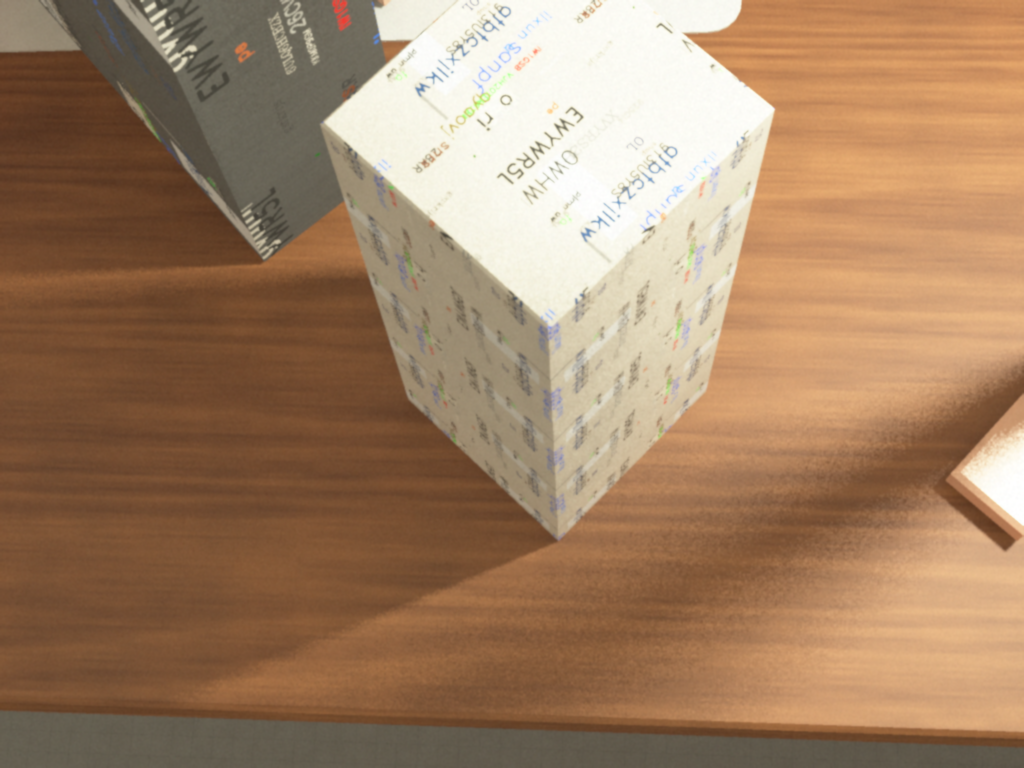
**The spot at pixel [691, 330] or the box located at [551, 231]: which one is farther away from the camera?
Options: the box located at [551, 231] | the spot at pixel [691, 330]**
the spot at pixel [691, 330]

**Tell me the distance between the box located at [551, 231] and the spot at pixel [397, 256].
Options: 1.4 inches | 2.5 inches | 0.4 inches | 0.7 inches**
2.5 inches

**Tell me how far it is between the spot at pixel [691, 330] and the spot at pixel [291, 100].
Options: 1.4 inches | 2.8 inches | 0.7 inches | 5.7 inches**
5.7 inches

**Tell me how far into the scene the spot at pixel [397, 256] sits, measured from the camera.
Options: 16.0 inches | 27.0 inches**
16.0 inches

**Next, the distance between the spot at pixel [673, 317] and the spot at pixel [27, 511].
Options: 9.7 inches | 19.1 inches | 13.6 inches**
9.7 inches

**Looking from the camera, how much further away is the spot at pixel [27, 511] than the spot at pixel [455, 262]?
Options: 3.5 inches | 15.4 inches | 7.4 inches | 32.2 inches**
7.4 inches

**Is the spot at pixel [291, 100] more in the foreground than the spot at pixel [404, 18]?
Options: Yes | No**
Yes

